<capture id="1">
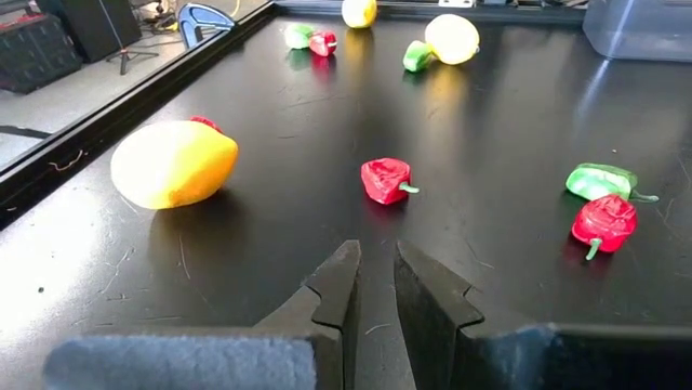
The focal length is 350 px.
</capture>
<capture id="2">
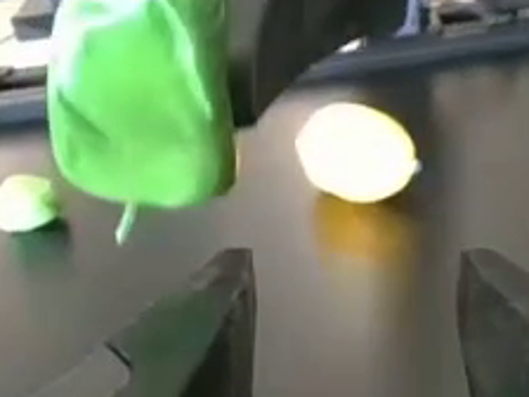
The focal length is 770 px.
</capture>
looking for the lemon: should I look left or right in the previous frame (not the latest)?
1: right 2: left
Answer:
2
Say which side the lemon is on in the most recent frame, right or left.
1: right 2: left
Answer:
1
